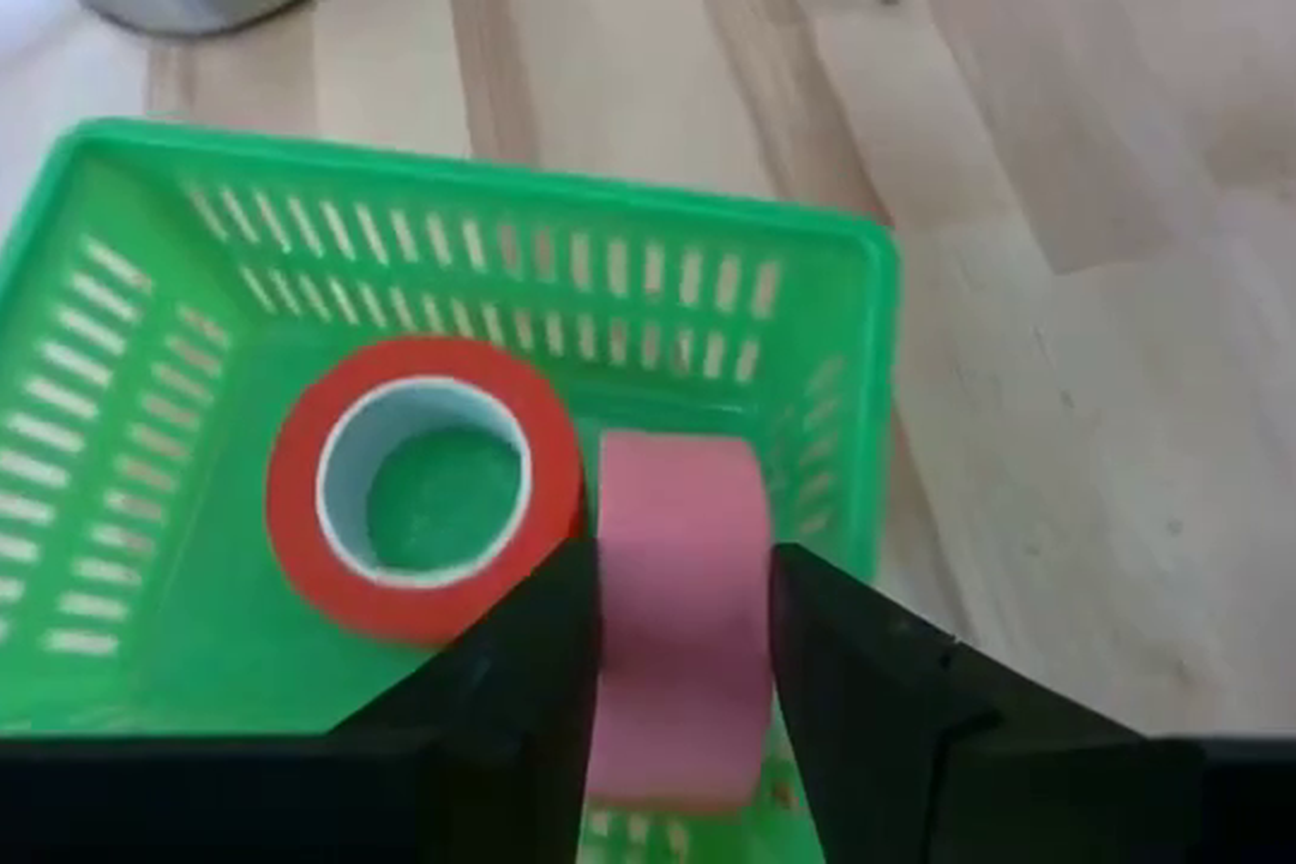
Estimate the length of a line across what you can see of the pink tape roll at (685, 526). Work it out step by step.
Real span ≈ 5.4 cm
Edges: (677, 807), (689, 438)
Span in the image = √((689 − 677)² + (807 − 438)²) = 369 px
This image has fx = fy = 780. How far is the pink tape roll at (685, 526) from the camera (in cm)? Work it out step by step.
Depth = focal length × real span / span in the image = 780 × 5.4 / 369 = 11.4 cm
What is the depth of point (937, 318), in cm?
17.4
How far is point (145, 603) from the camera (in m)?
0.171
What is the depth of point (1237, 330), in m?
0.164
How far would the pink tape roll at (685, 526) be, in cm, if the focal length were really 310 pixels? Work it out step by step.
Depth = focal length × real span / span in the image = 310 × 5.4 / 369 = 4.5 cm
